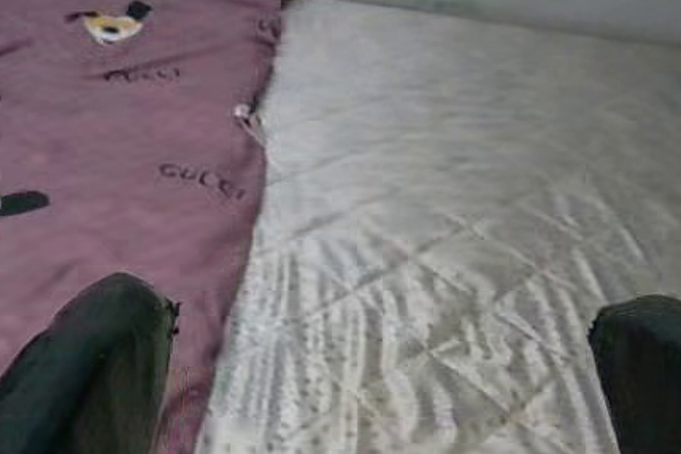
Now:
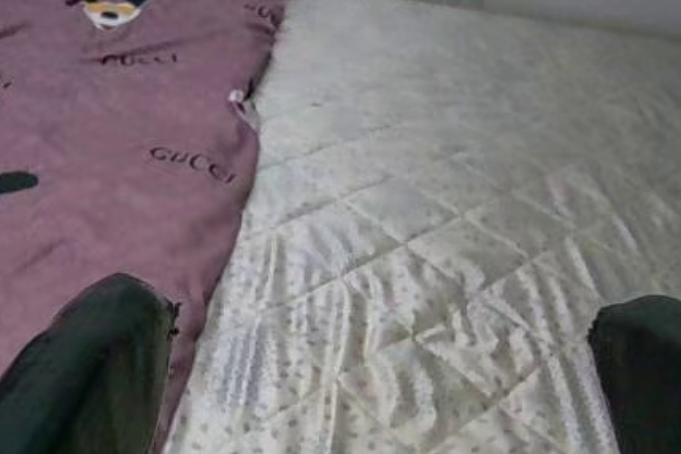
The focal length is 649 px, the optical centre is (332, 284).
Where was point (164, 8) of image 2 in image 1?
[165, 22]
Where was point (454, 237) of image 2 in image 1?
[464, 249]
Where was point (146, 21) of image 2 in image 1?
[148, 35]
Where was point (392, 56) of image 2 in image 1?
[392, 67]
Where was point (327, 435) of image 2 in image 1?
[350, 453]
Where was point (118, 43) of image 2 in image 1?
[120, 59]
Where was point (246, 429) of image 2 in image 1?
[270, 448]
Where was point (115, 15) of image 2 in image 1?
[116, 29]
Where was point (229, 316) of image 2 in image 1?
[246, 334]
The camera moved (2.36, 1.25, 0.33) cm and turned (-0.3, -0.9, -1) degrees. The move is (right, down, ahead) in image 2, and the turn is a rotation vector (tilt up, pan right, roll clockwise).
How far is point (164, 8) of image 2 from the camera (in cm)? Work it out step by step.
Same point in image 1: (165, 22)
Lens distortion: small
Without the rotation = (165, 22) rotated by (0.3, 0.9, 1) degrees = (180, 16)
Disparity in x = 180 - 164 = 16 px
Pixels from centre = 180 - 332 = -152 px
Depth = (focal length · move right - pixels from centre · move ahead) / disparity = (649 · 2.36 - (-152) · 0.33) / 16 = (1531.64 - (-50.16)) / 16 = 1581.8 / 16 = 98.9 cm
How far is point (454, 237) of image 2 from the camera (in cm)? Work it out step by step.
Same point in image 1: (464, 249)
Lens distortion: small
Without the rotation = (464, 249) rotated by (0.3, 0.9, 1) degrees = (475, 248)
Disparity in x = 475 - 454 = 21 px
Pixels from centre = 475 - 332 = 143 px
Depth = (focal length · move right - pixels from centre · move ahead) / disparity = (649 · 2.36 - 143 · 0.33) / 21 = (1531.64 - 47.19) / 21 = 1484.45 / 21 = 70.7 cm
